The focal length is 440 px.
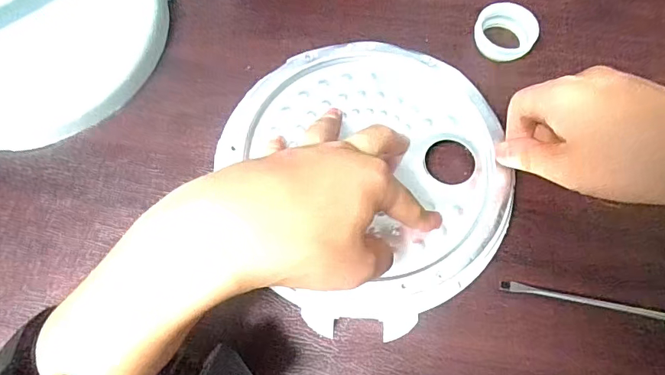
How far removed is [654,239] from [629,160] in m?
0.103

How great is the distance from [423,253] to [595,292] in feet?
0.374

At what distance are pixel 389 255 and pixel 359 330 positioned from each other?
0.224 ft

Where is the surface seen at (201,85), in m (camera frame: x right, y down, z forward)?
(-0.101, -0.078, 0.341)

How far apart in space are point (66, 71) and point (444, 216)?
296 mm

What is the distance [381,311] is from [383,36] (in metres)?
0.214

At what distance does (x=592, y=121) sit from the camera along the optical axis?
0.221 m

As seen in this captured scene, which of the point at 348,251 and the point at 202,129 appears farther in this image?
the point at 202,129

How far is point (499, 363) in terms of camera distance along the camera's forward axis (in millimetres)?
264

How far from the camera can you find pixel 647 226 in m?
0.282

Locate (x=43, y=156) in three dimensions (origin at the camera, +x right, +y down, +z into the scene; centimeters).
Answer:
(-20.3, -2.2, 31.3)

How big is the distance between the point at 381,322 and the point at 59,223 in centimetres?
22.2

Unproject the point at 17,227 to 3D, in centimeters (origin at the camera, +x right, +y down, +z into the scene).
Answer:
(-21.0, 2.7, 29.5)

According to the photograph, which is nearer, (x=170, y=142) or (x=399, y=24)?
(x=170, y=142)

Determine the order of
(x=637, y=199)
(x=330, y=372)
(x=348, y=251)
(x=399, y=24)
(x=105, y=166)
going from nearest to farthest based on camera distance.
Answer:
1. (x=348, y=251)
2. (x=637, y=199)
3. (x=330, y=372)
4. (x=105, y=166)
5. (x=399, y=24)

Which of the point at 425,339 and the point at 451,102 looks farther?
the point at 451,102

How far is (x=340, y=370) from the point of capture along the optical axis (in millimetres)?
263

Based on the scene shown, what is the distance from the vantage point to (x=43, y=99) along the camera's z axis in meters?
0.327

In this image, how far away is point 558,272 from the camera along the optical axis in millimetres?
284

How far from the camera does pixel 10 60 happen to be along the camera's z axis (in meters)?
0.324

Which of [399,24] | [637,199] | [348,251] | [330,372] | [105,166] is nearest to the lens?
[348,251]

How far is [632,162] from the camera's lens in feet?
0.688

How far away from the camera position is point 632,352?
0.268 metres
